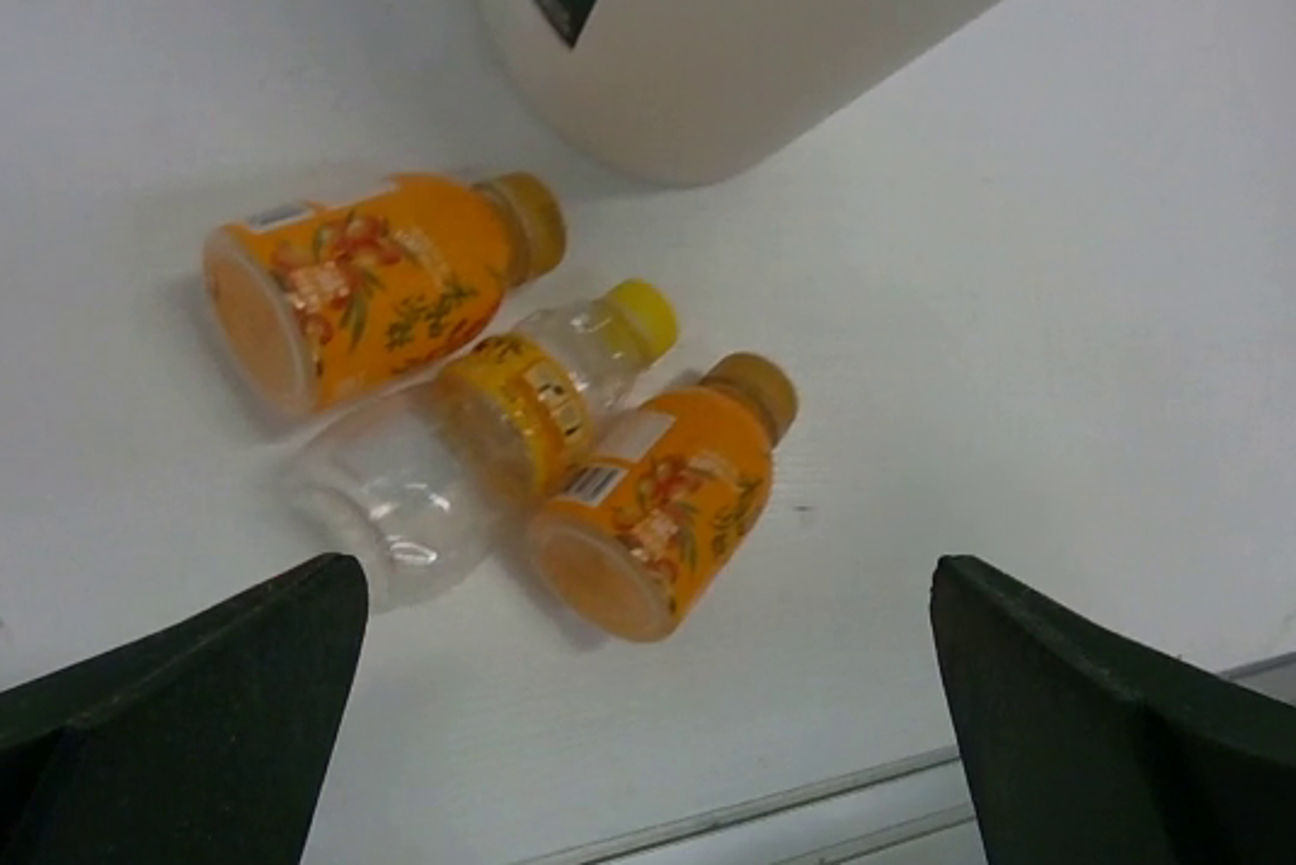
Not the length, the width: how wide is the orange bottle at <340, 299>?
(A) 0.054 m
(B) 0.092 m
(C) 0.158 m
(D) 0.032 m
A
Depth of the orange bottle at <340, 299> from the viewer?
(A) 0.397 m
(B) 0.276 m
B
